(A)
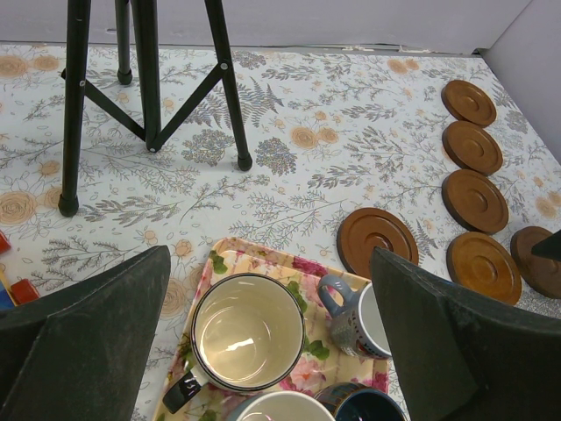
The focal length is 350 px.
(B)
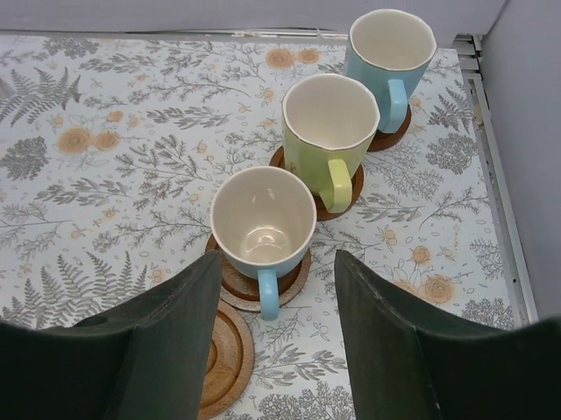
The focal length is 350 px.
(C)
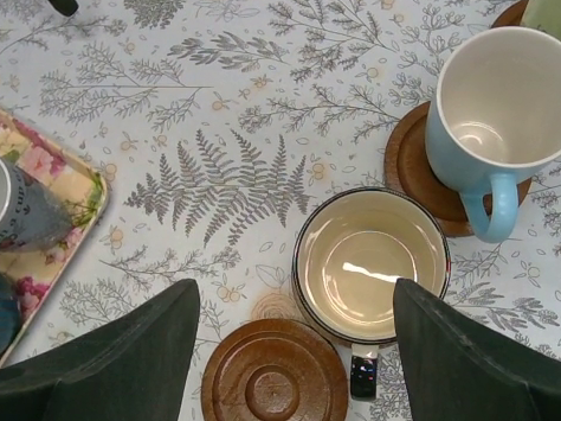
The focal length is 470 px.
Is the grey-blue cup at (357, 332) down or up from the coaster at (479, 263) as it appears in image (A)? Down.
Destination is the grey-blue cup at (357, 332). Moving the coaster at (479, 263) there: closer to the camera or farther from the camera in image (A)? Closer.
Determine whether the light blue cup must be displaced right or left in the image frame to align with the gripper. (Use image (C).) Left.
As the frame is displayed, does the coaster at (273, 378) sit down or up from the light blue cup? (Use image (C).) Down.
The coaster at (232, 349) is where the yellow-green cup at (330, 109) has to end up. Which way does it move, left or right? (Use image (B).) Left.
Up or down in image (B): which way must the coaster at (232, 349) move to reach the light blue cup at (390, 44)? Up.
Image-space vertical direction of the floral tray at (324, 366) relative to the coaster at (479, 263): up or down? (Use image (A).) Down.
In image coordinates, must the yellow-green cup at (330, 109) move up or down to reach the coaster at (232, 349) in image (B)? Down.
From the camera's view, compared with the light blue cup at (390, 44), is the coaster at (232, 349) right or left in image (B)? Left.
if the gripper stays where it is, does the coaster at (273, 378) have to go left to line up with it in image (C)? No.
